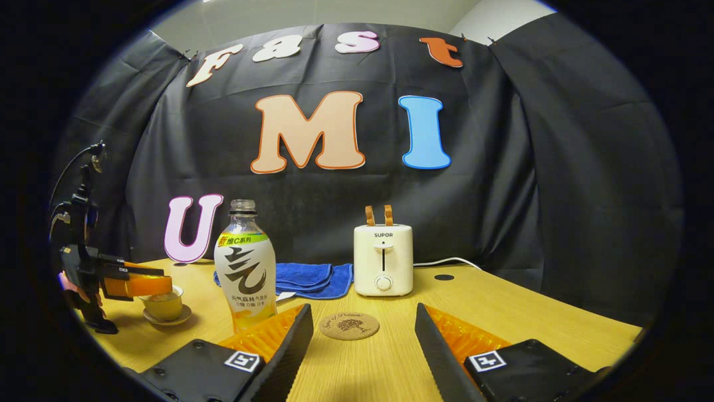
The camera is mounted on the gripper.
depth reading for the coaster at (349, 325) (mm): 326
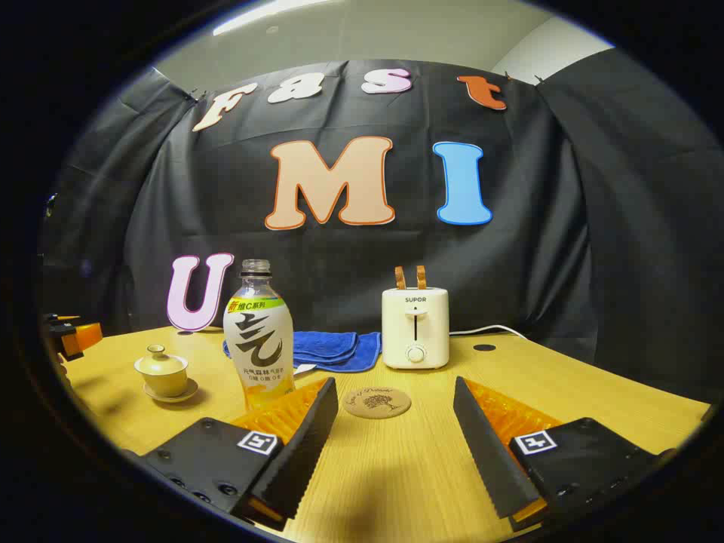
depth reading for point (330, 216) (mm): 794
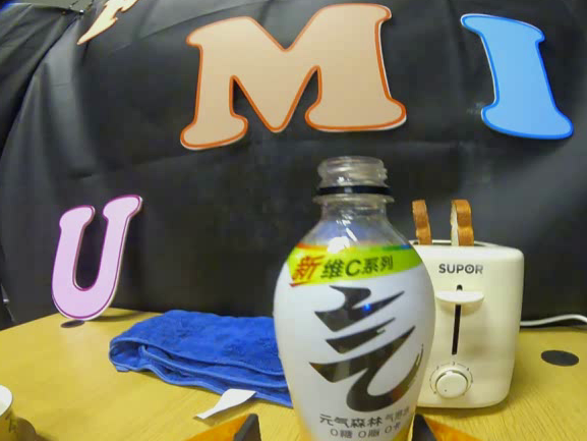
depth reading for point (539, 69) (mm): 404
